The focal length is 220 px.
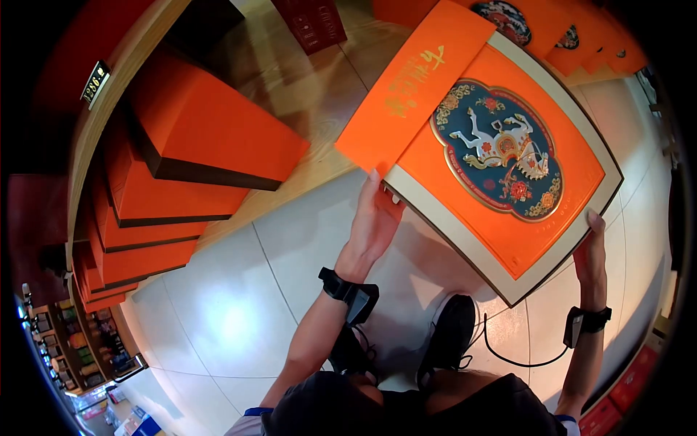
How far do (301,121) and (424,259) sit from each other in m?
0.401

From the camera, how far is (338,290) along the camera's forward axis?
1.089 feet

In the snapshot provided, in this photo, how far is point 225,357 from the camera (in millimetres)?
655

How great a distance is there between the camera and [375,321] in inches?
20.07

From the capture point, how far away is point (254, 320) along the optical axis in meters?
0.604

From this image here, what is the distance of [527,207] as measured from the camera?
203 millimetres

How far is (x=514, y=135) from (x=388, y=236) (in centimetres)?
23.6

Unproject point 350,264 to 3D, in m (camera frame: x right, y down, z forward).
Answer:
(0.007, 0.067, 0.332)

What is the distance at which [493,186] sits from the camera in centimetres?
21.9

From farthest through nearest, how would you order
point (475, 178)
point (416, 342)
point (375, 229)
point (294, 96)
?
point (416, 342) → point (294, 96) → point (375, 229) → point (475, 178)

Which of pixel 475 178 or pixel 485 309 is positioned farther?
pixel 485 309

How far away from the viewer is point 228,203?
41.1 centimetres

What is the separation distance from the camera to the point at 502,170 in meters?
0.210

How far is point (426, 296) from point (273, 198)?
0.407 m

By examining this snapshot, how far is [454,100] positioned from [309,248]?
1.469ft

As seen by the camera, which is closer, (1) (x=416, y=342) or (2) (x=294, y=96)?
(2) (x=294, y=96)

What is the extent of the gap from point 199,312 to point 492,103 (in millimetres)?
980

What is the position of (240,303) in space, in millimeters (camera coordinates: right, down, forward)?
(-329, 258, 605)

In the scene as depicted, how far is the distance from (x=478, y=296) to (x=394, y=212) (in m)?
0.335

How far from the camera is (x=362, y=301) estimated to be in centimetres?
30.7

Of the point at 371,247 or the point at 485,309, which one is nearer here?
the point at 371,247

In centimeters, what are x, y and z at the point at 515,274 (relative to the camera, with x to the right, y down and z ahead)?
(23.1, 7.4, 23.2)

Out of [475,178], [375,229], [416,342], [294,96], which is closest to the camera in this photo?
[475,178]
